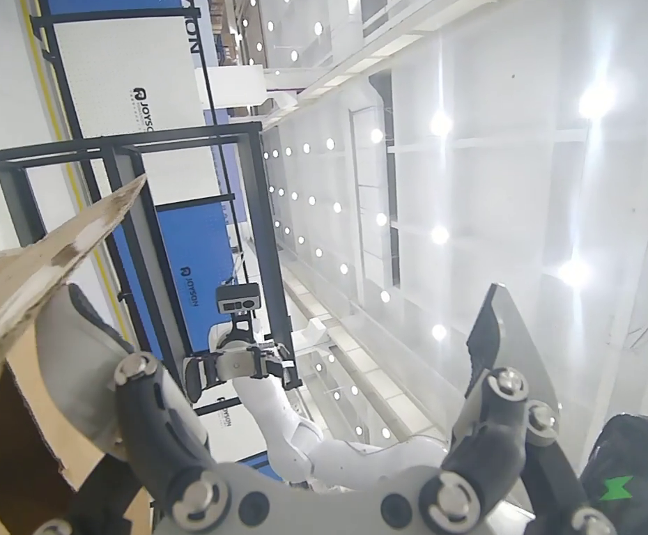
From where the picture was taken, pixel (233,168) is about 302 centimetres away.
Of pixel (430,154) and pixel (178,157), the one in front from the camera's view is pixel (178,157).
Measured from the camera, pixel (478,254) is 478 centimetres away.
